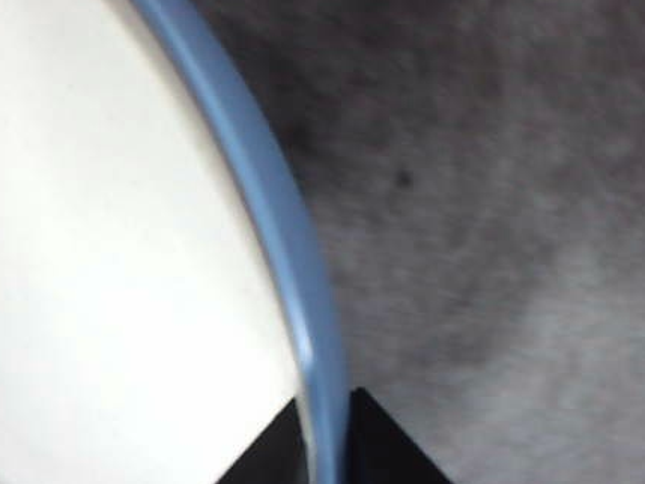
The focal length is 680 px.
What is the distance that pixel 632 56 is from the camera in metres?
0.13

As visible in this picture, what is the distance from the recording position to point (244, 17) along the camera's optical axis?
0.509ft

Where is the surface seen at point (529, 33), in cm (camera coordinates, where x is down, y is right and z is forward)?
(-4.0, 4.0, 13.2)

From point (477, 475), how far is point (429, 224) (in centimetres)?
6.9

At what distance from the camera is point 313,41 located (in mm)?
151

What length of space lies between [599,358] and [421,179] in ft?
0.18

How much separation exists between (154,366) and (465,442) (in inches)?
3.15

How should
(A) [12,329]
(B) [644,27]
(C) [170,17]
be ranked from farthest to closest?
(A) [12,329] > (B) [644,27] > (C) [170,17]

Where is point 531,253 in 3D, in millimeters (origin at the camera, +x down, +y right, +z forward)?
(2, 45, 147)

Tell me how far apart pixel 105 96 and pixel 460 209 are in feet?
0.25

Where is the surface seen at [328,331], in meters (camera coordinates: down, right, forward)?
(0.013, 0.001, 0.100)

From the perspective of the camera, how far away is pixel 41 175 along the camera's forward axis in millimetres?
139

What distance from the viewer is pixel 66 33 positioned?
0.12 m

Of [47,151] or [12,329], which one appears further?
[12,329]

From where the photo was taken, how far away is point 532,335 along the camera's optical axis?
15.4cm

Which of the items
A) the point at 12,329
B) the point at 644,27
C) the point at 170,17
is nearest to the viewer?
the point at 170,17

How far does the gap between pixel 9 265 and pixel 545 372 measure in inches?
4.97

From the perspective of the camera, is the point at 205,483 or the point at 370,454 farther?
the point at 205,483

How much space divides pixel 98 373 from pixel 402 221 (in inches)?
3.16

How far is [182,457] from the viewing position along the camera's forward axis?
0.515 feet

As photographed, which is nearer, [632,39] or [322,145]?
[632,39]

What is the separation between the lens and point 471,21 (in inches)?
5.34

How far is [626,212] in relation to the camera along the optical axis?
0.446 ft
